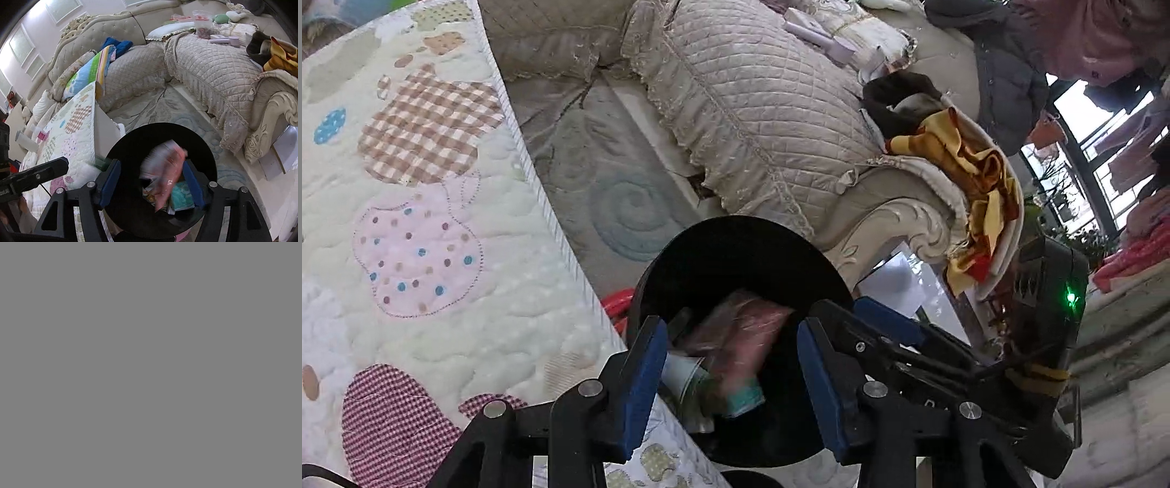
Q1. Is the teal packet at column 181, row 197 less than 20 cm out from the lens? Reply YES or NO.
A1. NO.

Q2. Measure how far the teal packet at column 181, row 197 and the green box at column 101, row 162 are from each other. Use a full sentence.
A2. The teal packet at column 181, row 197 and the green box at column 101, row 162 sit about 20.0 cm from each other.

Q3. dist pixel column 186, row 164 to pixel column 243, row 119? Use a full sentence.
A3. The distance of pixel column 186, row 164 from pixel column 243, row 119 is about 43.9 cm.

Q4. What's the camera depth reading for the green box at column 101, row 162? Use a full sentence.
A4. From where the picture was taken, the green box at column 101, row 162 is about 21.4 cm away.

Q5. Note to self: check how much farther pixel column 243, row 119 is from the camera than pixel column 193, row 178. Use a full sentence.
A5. The distance from the camera to pixel column 243, row 119 exceeds that to pixel column 193, row 178 by 27.5 cm.

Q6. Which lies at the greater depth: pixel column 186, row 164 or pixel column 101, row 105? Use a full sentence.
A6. Comparing pixel column 186, row 164 with pixel column 101, row 105, the object at greater depth is pixel column 101, row 105.

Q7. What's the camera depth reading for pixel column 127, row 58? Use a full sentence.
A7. The distance from the camera to pixel column 127, row 58 is 85.8 cm.

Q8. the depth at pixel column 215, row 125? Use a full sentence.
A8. The picture puts pixel column 215, row 125 at a depth of 65.9 cm.

